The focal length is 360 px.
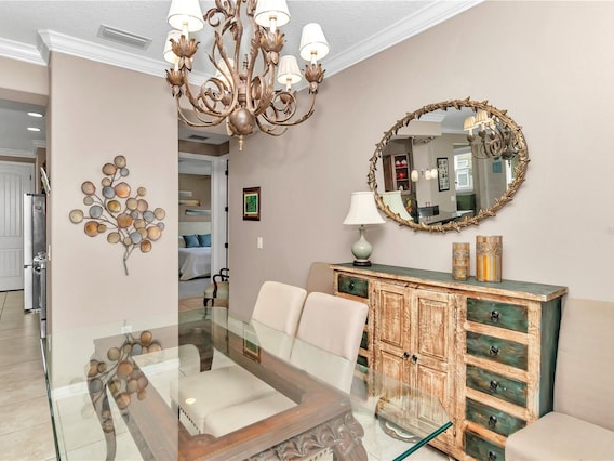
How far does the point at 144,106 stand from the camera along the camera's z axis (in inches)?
129

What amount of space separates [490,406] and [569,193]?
1.15 metres

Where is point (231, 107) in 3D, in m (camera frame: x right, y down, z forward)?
(-0.38, -0.63, 1.85)

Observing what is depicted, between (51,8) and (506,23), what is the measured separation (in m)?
2.89

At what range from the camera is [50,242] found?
9.52 ft

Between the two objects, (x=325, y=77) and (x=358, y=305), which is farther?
(x=325, y=77)

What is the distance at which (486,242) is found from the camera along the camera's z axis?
2.02m

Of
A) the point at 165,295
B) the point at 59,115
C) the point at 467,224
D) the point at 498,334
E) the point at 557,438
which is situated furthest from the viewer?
the point at 165,295

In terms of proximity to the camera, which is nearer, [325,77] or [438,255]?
[438,255]

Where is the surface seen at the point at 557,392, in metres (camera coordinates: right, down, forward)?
(1.21, 0.79, 1.79)

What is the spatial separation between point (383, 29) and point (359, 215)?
4.49 feet

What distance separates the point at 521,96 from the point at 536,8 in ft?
1.52

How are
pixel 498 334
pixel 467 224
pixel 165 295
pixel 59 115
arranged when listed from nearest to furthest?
pixel 498 334 < pixel 467 224 < pixel 59 115 < pixel 165 295

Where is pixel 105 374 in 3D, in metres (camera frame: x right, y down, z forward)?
(-0.95, 0.68, 1.68)

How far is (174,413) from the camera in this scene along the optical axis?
1.28 m

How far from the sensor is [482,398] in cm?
185

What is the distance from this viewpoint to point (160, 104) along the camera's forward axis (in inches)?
133

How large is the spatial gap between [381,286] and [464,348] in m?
0.60

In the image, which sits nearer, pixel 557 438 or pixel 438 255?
pixel 557 438

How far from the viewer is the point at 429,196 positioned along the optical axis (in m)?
2.52

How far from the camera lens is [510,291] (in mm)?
1730

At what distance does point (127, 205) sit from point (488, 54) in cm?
296

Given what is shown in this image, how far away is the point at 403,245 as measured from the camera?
2.67 meters
